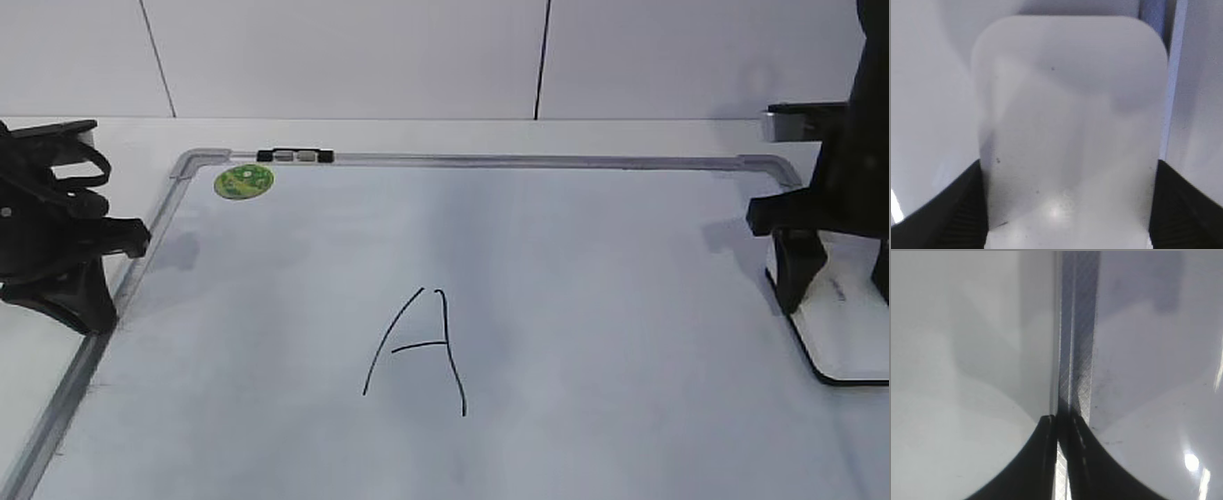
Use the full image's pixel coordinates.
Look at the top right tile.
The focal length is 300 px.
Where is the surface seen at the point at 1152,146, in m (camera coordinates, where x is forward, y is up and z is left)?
(0.100, -0.007, -0.032)

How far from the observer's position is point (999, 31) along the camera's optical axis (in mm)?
91

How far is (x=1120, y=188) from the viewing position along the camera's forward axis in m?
0.105

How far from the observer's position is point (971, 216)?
0.313 ft

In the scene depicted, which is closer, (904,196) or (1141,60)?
(1141,60)

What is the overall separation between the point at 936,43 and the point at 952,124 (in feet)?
0.125

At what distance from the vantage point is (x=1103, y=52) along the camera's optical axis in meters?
0.091

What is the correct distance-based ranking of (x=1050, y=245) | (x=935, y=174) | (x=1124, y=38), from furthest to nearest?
(x=935, y=174) > (x=1050, y=245) > (x=1124, y=38)

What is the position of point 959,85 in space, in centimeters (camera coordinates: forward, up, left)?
(13.6, 1.7, 4.3)

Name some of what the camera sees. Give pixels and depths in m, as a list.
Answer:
- eraser [1070, 137]: 0.100 m

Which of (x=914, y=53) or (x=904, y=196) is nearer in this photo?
(x=914, y=53)

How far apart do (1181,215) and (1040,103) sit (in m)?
0.052

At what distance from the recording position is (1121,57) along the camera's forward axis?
0.091 meters

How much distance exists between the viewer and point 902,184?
0.531 ft

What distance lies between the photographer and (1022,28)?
0.090 m

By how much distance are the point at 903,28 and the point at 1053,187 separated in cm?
8.7

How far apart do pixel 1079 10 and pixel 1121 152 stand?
0.059 meters

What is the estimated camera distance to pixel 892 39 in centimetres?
12.6
